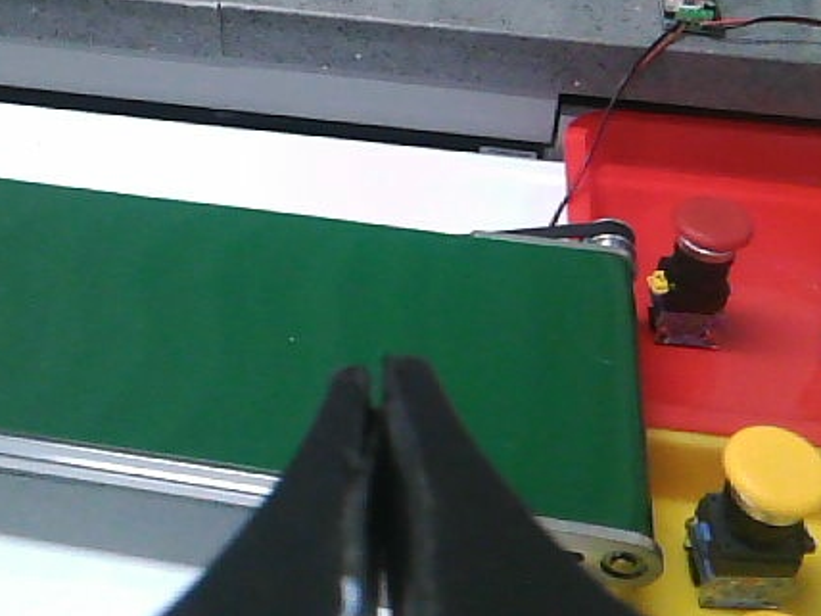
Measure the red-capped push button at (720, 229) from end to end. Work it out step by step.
Actual span ≈ 3.4 cm
Endpoints: (678, 229), (752, 229)
Apparent span = 752 − 678 = 74 px
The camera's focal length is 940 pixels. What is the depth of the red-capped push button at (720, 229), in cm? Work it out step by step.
Distance from the camera = focal length × actual span / apparent span = 940 × 3.4 / 74 = 43.2 cm
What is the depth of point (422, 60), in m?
0.594
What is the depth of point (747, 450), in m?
0.350
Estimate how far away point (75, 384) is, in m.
0.379
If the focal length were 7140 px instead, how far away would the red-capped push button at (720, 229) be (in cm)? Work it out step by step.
Distance from the camera = focal length × actual span / apparent span = 7140 × 3.4 / 74 = 328.1 cm
